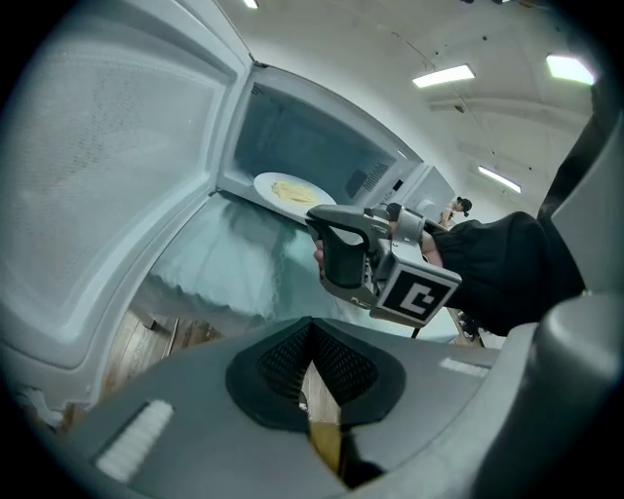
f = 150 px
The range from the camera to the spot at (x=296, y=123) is 14.4 inches.
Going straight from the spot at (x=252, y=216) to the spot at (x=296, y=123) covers 13.4 inches.
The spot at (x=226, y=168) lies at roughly 9.3 inches from the camera.
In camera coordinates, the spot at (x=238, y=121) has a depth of 7.3 inches.
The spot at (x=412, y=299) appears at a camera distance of 4.2 inches.
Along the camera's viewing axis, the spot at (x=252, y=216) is 10.3 inches out.
